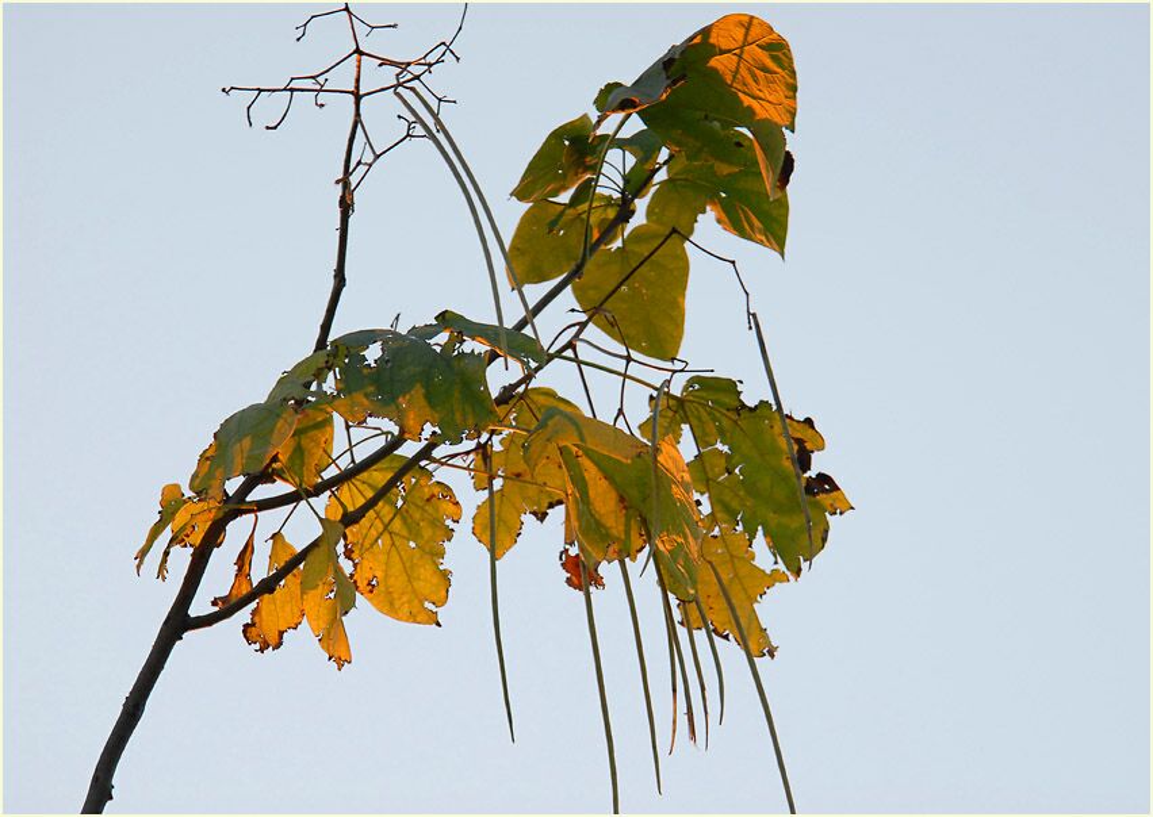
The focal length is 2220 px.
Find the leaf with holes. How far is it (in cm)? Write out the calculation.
Pixel: (399, 541)
Edges: (387, 459), (412, 621)
Size in pixels = √((412 − 387)² + (621 − 459)²) = 164 px
Actual size ≈ 17.9 cm
Distance from the camera = focal length × actual size / size in pixels = 2220 × 17.9 / 164 = 242.3 cm
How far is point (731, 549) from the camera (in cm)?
243.5
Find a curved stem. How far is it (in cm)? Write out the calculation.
Pixel: (343, 214)
Edges: (324, 346), (359, 54)
Size in pixels = √((359 − 324)² + (346 − 54)²) = 294 px
Actual size ≈ 28.9 cm
Distance from the camera = focal length × actual size / size in pixels = 2220 × 28.9 / 294 = 218.2 cm
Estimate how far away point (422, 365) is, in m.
2.088
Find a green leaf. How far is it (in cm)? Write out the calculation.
Pixel: (753, 468)
Edges: (694, 378), (809, 560)
Size in pixels = √((809 − 694)² + (560 − 378)²) = 215 px
Actual size ≈ 23.2 cm
Distance from the camera = focal length × actual size / size in pixels = 2220 × 23.2 / 215 = 239.6 cm
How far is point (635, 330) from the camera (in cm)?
243.8
